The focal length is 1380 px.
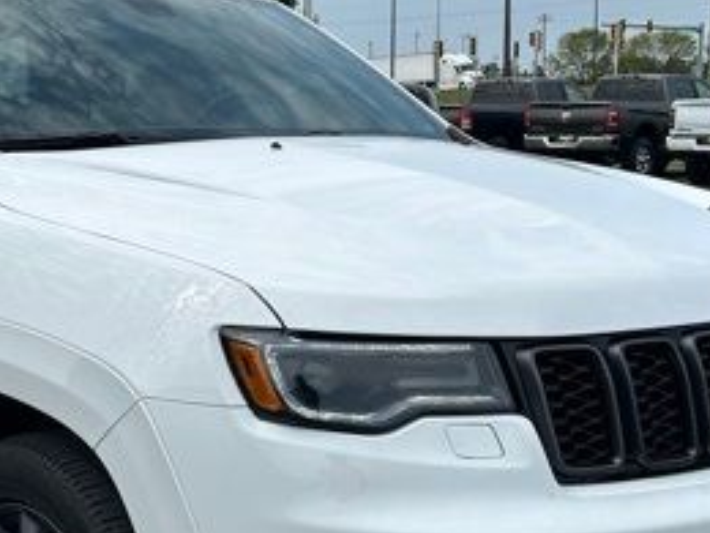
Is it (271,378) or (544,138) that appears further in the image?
(544,138)

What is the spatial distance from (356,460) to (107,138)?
133 cm

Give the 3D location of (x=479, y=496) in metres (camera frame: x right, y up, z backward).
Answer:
(0.18, -0.33, -2.00)

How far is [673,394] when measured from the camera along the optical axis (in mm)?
2241

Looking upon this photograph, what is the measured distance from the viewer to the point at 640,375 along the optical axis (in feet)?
7.24

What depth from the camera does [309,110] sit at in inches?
142

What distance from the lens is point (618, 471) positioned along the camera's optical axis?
7.00ft

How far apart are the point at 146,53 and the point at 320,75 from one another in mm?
595

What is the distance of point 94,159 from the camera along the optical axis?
9.23 feet

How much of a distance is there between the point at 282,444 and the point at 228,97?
1647mm

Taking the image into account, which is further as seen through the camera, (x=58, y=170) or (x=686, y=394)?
(x=58, y=170)

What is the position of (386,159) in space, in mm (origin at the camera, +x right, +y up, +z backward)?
(65, 231, -3049)

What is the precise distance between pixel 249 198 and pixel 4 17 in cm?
119

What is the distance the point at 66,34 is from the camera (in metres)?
3.37

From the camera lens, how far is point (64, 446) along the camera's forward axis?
7.53 ft

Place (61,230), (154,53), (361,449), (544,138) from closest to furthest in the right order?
(361,449) < (61,230) < (154,53) < (544,138)

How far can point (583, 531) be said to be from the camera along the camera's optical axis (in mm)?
2019

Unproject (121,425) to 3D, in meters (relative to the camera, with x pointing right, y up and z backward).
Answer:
(-0.36, -0.24, -2.11)

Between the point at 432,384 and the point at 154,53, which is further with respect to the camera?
the point at 154,53

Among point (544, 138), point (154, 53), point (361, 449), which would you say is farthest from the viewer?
point (544, 138)

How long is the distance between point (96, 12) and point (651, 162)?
20748mm

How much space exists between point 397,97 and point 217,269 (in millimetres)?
2054

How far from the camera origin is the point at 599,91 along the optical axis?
26.1 meters
